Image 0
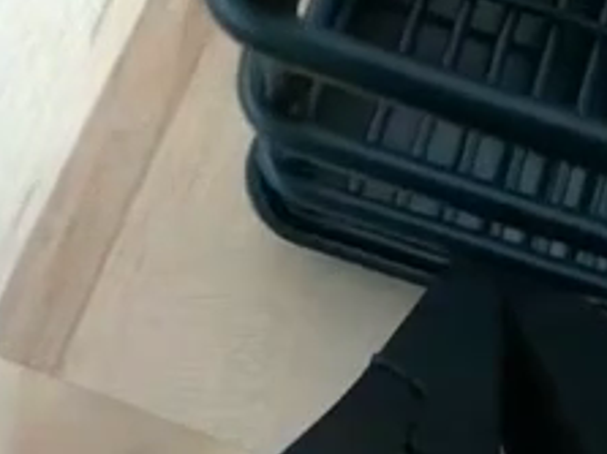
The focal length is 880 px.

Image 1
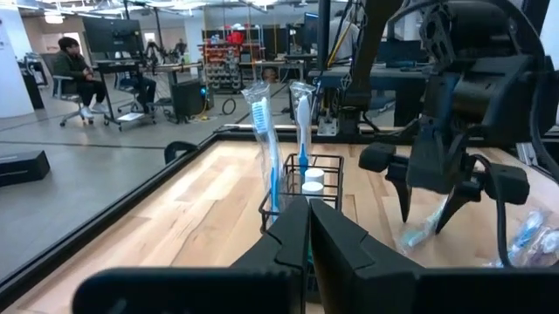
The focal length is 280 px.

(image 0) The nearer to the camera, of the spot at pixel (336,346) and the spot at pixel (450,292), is the spot at pixel (450,292).
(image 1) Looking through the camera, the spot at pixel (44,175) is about 101.6 in away.
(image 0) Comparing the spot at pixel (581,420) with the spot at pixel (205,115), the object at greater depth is the spot at pixel (205,115).
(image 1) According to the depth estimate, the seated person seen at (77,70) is 134.8 in from the camera.
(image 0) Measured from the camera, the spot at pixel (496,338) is 3.2 in away.
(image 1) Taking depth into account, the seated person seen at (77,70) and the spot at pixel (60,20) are 51.9 in apart.
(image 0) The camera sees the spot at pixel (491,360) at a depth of 3.1 in.
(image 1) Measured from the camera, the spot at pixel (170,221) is 17.5 in away.
